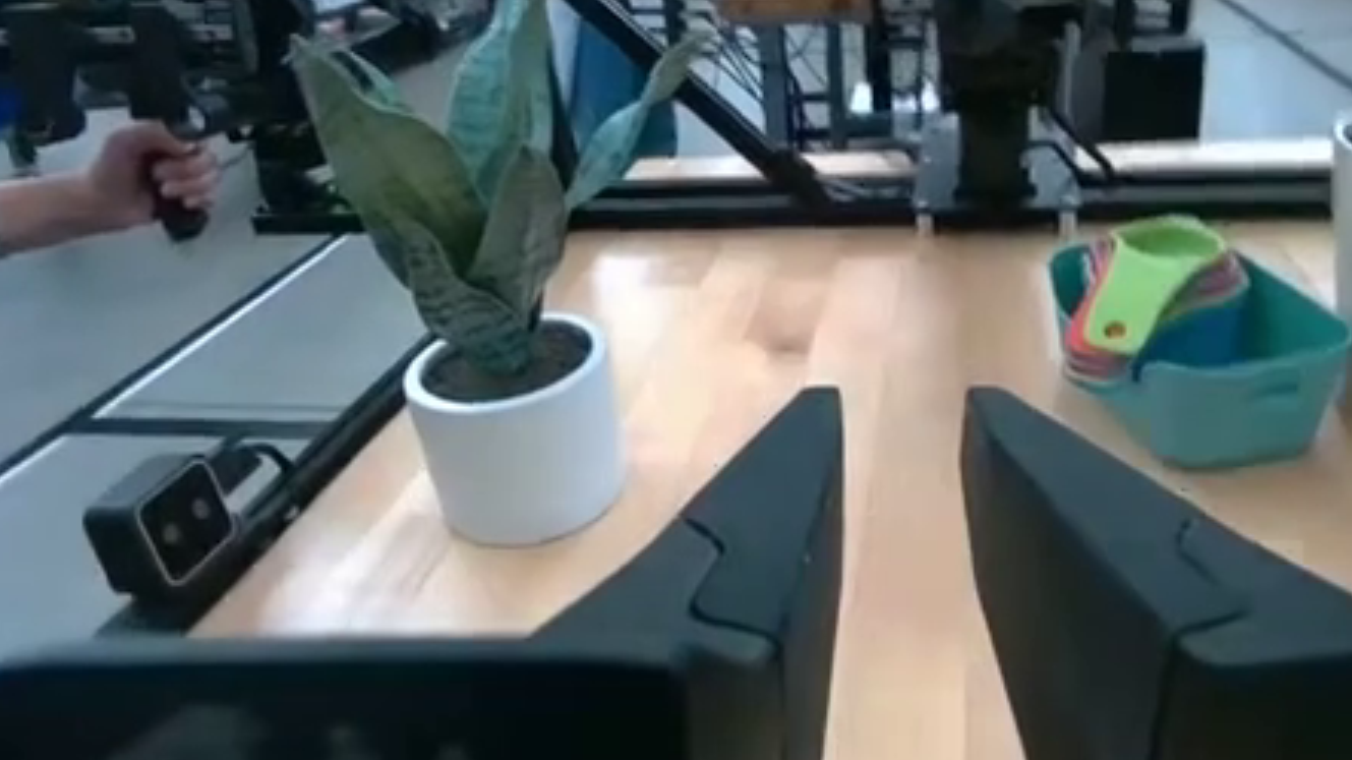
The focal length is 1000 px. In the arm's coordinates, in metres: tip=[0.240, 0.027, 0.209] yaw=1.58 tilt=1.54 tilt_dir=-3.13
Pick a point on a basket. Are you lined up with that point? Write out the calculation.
Basket: at (1240, 398)
Going straight down, the gripper lands: below the picture
Offset right in the picture ≈ 0.170 m
Offset up in the picture ≈ 0.303 m
Picture right, in the arm's axes = (cos(yaw), sin(yaw)) = (cos(1.58), sin(1.58)) = (-0.009, 1.000)
Picture up, in the arm's axes = (-sin(yaw), cos(yaw)) = (-1.000, -0.009)
Move = offset right * picture right + offset up * picture up = 0.170 * (-0.009, 1.000) + 0.303 * (-1.000, -0.009) = (-0.305, 0.167) m
New position = tip + move = (0.240, 0.027) + (-0.305, 0.167) = (-0.065, 0.194) m
Length of the move = sqrt((-0.305)^2 + 0.167^2) = 0.348 m
Lined up (within 0.02 m)? 0.348 >= 0.02, so no
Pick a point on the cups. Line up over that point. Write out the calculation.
Cups: at (1152, 300)
Going straight down, the gripper lands: below the picture
Offset right in the picture ≈ 0.138 m
Offset up in the picture ≈ 0.335 m
Picture right, in the arm's axes = (cos(yaw), sin(yaw)) = (cos(1.58), sin(1.58)) = (-0.009, 1.000)
Picture up, in the arm's axes = (-sin(yaw), cos(yaw)) = (-1.000, -0.009)
Move = offset right * picture right + offset up * picture up = 0.138 * (-0.009, 1.000) + 0.335 * (-1.000, -0.009) = (-0.336, 0.135) m
New position = tip + move = (0.240, 0.027) + (-0.336, 0.135) = (-0.096, 0.162) m
Length of the move = sqrt((-0.336)^2 + 0.135^2) = 0.362 m
Lined up before the move (within 0.02 m)? 0.362 >= 0.02, so no
